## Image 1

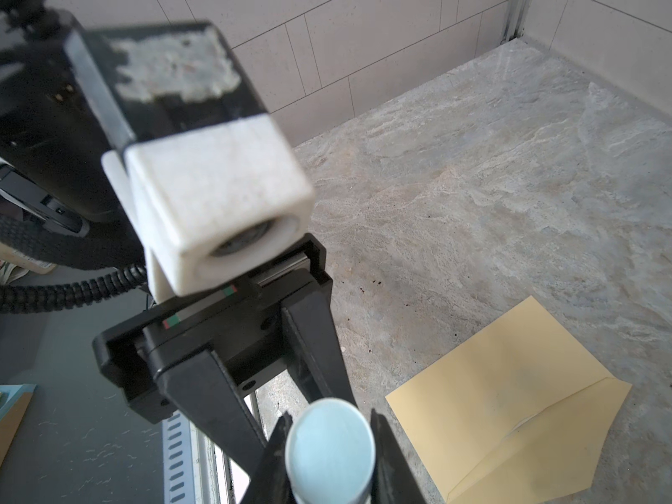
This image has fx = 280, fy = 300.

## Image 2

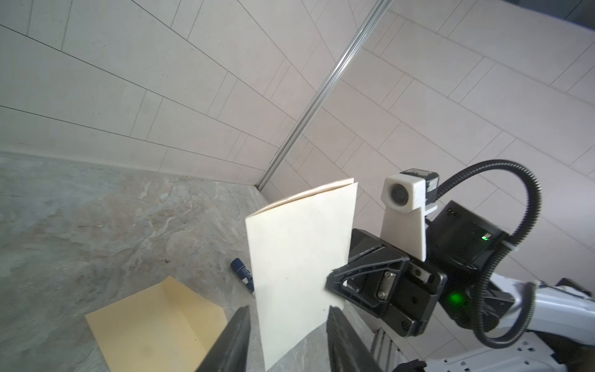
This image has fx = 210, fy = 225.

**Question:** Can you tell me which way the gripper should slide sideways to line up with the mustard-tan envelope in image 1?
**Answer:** right

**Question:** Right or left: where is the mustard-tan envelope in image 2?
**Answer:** left

